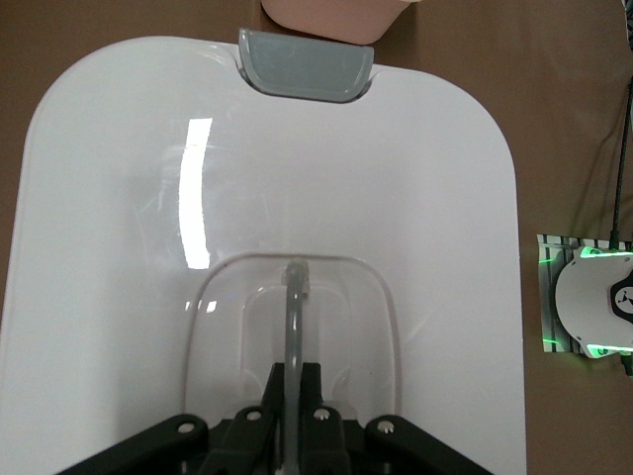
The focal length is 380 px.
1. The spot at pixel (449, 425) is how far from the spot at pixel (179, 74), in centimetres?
20 cm.
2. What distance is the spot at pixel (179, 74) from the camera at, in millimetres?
174 mm.
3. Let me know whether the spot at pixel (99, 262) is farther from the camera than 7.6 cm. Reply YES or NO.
YES.
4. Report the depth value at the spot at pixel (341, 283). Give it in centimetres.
19 cm.
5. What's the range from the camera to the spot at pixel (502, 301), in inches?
7 in.
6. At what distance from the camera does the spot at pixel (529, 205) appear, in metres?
0.64 m.
